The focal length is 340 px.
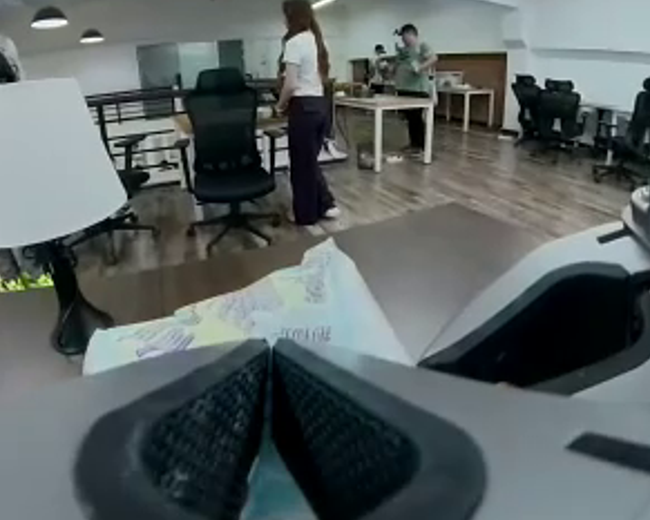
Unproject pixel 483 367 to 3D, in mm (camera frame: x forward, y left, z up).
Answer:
(132, -62, -43)

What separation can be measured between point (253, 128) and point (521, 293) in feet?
7.39

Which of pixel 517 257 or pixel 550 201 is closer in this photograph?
pixel 517 257

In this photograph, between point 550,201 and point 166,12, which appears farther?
point 166,12

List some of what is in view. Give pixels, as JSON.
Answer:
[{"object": "packet", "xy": [249, 326]}]

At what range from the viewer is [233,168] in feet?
7.20

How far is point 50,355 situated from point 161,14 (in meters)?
5.04

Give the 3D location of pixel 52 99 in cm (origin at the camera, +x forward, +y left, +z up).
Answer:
(25.5, 28.7, 16.0)

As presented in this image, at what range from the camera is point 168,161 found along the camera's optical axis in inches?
124.30

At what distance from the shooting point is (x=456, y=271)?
2.000ft

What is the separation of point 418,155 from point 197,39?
3533mm

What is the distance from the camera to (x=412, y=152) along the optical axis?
4.25 meters

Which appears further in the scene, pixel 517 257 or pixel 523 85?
pixel 523 85

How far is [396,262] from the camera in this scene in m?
0.64

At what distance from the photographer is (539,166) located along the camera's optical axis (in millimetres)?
3745

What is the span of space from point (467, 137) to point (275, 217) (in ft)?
13.93

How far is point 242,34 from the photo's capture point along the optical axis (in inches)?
161.51

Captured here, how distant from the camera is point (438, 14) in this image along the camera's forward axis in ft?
17.66
